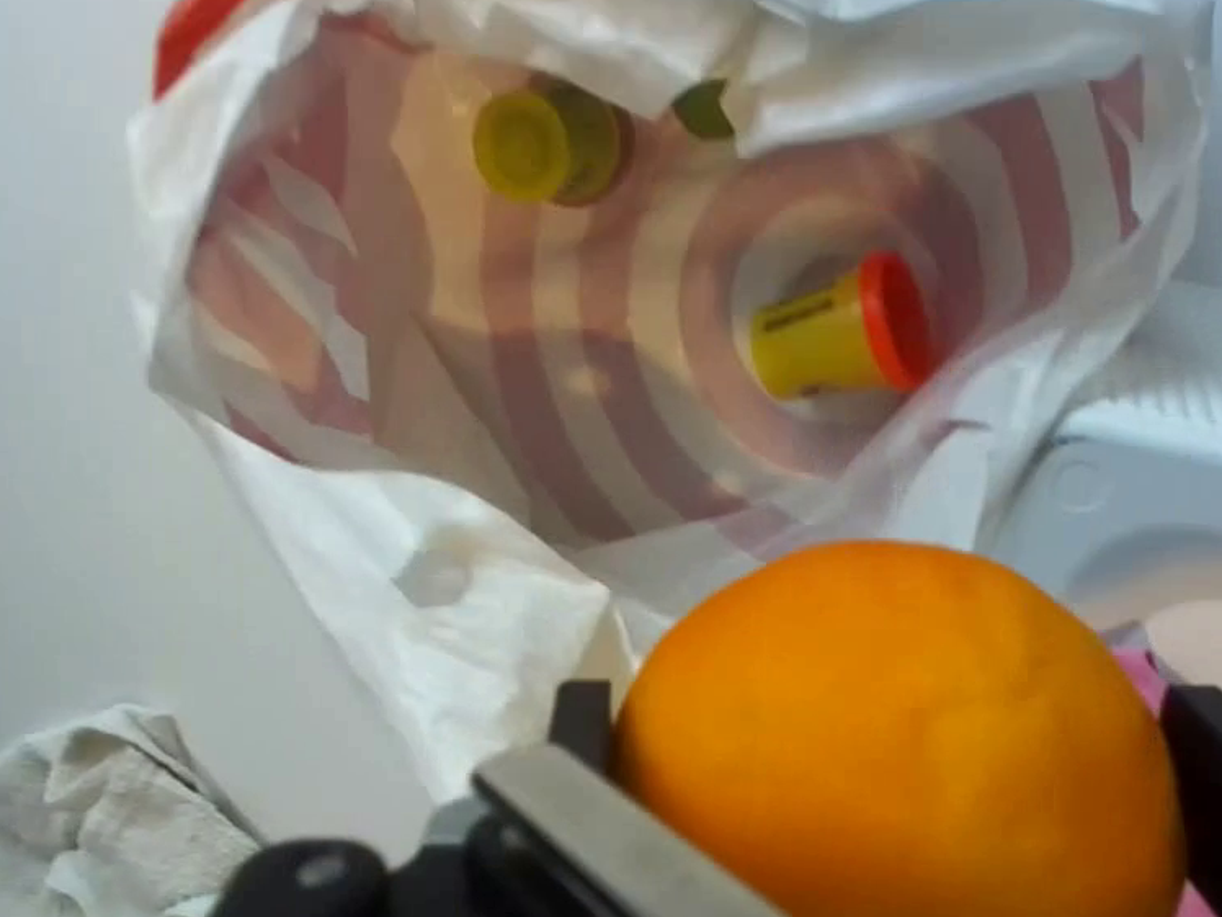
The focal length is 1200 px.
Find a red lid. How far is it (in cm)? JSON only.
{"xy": [897, 322], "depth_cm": 44.2}
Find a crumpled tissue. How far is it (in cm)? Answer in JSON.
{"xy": [107, 860], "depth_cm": 68.6}
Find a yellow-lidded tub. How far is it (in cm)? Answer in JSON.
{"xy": [549, 146], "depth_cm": 42.9}
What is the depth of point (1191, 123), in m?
0.304
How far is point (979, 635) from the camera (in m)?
0.140
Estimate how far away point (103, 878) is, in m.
0.690
